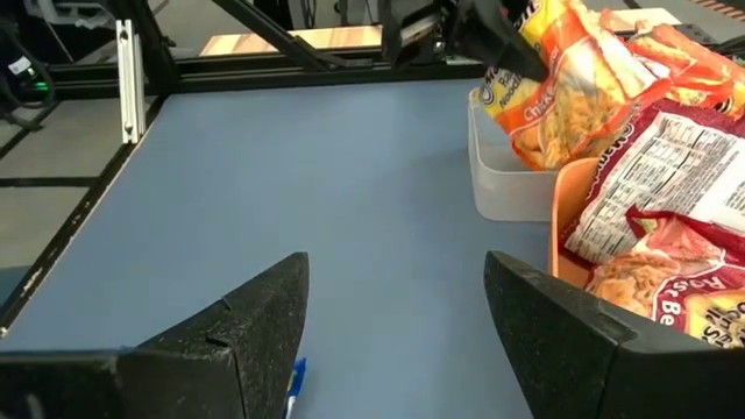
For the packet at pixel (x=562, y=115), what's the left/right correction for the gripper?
0.125 m to the right.
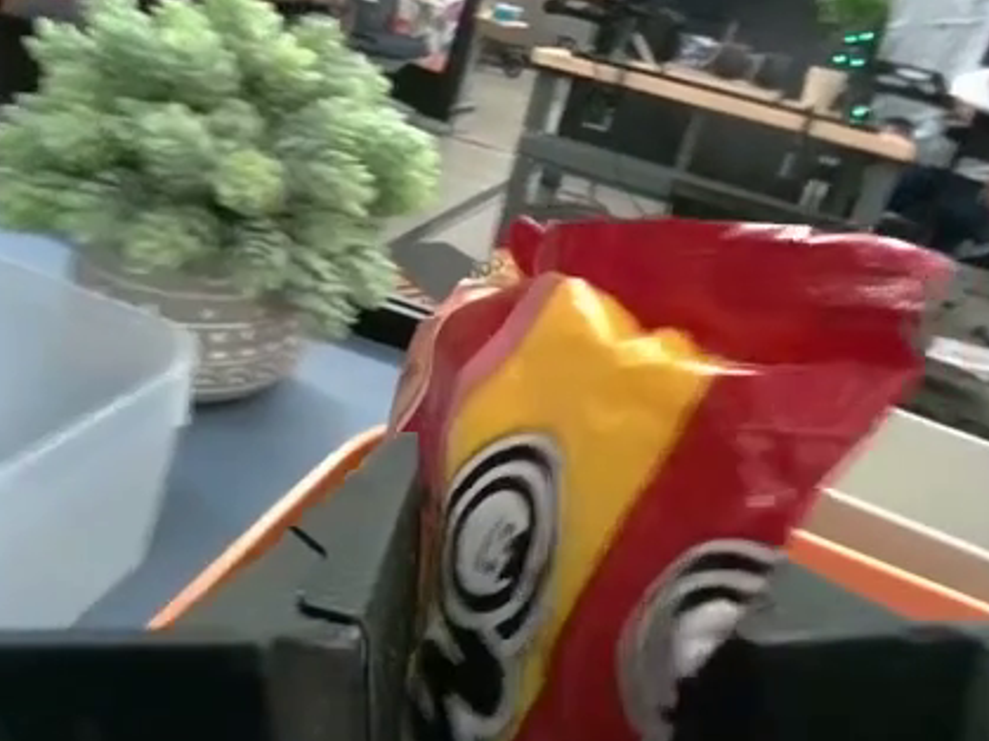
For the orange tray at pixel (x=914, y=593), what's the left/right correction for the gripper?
0.085 m to the right.
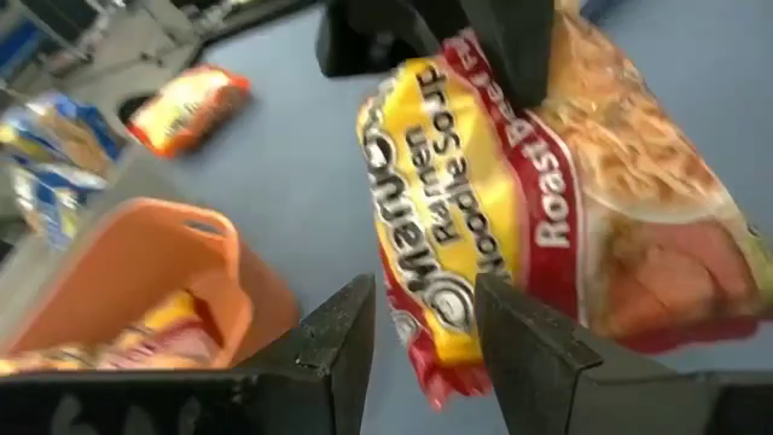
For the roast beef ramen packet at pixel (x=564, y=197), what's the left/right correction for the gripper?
0.036 m to the right.
